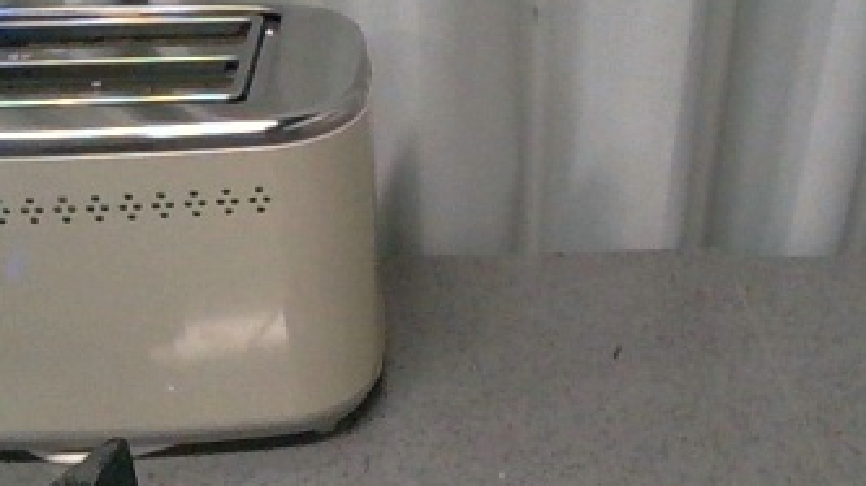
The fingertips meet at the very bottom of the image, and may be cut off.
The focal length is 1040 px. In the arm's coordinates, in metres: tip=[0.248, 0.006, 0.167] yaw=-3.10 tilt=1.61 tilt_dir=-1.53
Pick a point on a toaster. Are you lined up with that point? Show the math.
Toaster: at (94, 217)
Where the gripper would land if it went straight down: below the image
Error right in the image ≈ -0.163 m
Error up in the image ≈ 0.308 m
Image right, in the arm's axes = (cos(yaw), sin(yaw)) = (cos(-3.10), sin(-3.10)) = (-0.999, -0.042)
Image up, in the arm's axes = (-sin(yaw), cos(yaw)) = (0.042, -0.999)
Move = error right · image right + error up · image up = -0.163 · (-0.999, -0.042) + 0.308 · (0.042, -0.999) = (0.176, -0.301) m
New position = tip + move = (0.248, 0.006) + (0.176, -0.301) = (0.424, -0.295) m
Distance to move = √(0.176² + (-0.301)²) = 0.349 m
Lined up (within 0.02 m)? 0.349 ≥ 0.02, so no
